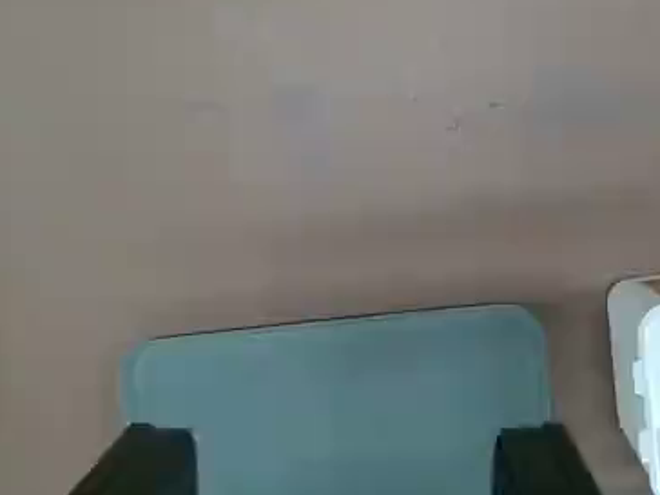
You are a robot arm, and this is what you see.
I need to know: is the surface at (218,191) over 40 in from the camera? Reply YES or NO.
NO
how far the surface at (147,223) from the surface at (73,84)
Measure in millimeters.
roughly 125 mm
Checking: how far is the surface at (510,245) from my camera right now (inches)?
roughly 22.1 in
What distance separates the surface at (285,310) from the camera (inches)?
roughly 23.2 in
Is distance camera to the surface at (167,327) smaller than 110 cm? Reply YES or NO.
YES
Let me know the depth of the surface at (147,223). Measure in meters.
roughly 0.587 m
